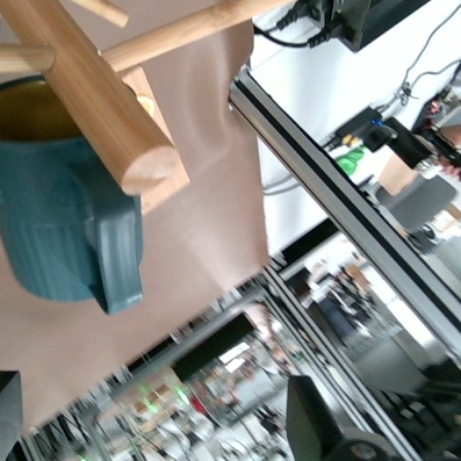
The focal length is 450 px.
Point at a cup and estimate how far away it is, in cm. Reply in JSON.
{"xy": [47, 213], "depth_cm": 18.3}
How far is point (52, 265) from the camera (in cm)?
19.7
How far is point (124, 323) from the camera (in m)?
1.338
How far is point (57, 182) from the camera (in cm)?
17.9
